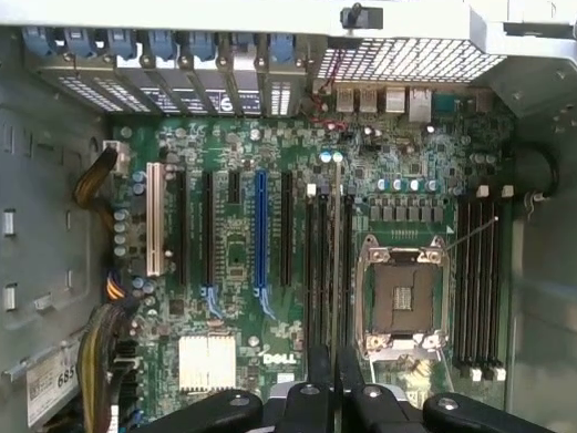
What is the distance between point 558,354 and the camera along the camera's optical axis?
29.9 cm

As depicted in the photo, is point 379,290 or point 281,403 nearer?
point 281,403

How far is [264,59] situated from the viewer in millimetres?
234

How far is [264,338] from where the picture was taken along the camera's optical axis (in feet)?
1.144

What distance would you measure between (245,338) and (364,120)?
0.199m

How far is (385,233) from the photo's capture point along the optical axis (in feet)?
1.153

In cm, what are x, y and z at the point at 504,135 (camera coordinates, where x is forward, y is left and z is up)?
(35.6, -17.7, 6.6)

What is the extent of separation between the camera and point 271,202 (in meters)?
0.348

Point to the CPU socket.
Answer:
(401,300)

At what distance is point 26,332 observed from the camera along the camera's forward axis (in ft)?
0.778

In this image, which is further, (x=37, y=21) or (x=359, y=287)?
(x=359, y=287)

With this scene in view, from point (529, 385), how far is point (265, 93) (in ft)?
0.978

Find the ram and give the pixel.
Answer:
[335, 266]

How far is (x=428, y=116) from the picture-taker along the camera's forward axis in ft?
1.068

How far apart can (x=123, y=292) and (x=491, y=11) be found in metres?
0.378

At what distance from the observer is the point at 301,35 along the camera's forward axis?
20.2cm

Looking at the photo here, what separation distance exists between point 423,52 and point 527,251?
0.200 m

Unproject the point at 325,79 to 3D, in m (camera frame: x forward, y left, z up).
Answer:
(0.286, -0.024, 0.089)
